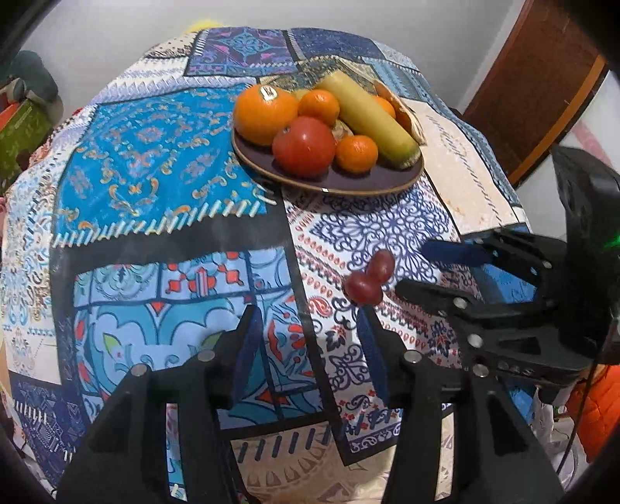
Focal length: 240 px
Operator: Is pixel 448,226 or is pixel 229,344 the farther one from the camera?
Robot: Pixel 448,226
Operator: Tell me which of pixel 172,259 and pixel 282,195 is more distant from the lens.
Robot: Pixel 282,195
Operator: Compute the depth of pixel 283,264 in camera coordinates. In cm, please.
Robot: 16.1 cm
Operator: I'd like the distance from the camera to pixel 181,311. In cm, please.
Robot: 13.2 cm
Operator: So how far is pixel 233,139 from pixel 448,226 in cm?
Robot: 21.9 cm
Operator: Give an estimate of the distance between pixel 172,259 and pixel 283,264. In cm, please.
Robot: 8.0 cm
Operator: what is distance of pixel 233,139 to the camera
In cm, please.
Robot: 18.9 cm
